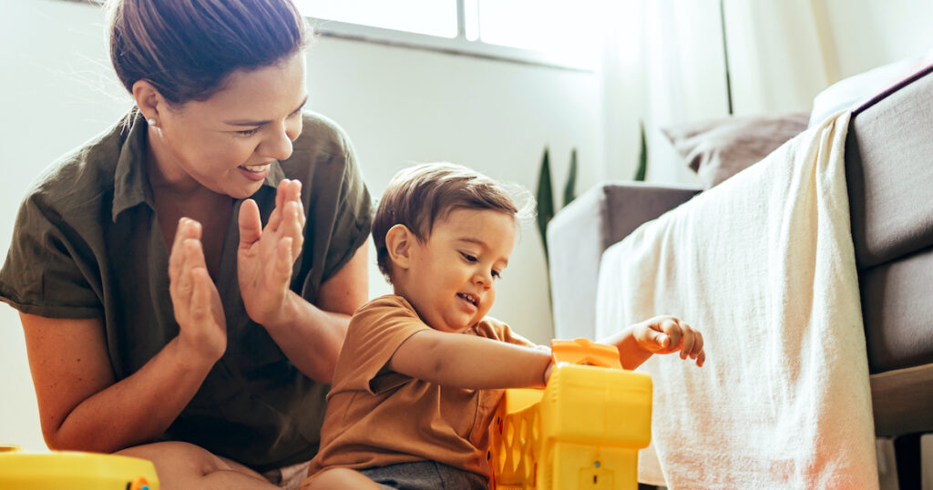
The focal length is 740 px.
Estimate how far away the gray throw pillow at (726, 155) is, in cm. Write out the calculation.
Endpoints: (664, 135), (809, 115)
Actual span ~ 31.8 cm
Apparent span = sqrt((809 - 664)**2 + (135 - 115)**2) = 146 px
Distance from the camera = focal length * actual span / apparent span = 740 * 31.8 / 146 = 161.2 cm
